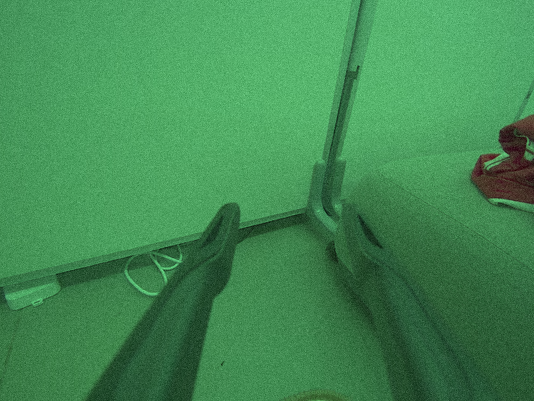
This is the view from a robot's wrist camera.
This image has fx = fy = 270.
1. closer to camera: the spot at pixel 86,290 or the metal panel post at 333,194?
the spot at pixel 86,290
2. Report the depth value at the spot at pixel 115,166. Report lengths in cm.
55.3 cm
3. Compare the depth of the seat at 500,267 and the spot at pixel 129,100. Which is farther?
the spot at pixel 129,100
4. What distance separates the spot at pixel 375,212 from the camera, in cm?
49.1 cm
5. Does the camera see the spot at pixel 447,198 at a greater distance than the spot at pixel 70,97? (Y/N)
N
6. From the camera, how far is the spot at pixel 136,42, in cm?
46.3 cm
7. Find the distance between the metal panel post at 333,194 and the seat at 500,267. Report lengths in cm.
56.3 cm
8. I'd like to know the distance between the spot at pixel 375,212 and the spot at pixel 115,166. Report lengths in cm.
50.4 cm
